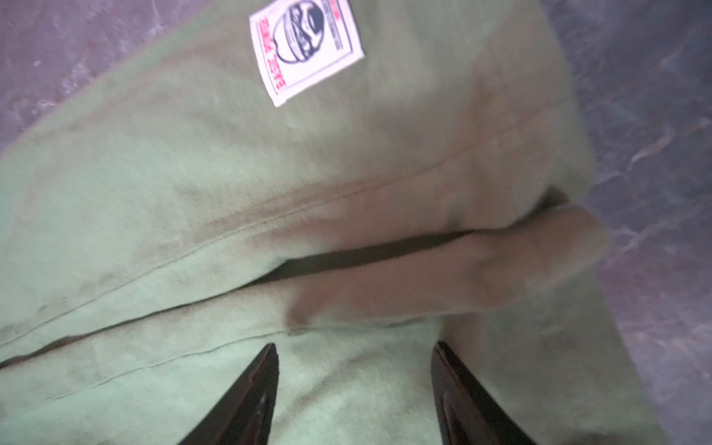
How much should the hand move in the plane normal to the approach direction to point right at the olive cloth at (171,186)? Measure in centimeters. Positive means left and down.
[+8.1, -4.8]

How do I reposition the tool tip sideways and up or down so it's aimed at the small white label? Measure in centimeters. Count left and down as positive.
[+1.6, -10.3]

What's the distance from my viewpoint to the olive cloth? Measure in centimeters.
11.4

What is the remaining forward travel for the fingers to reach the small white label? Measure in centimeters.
5.4

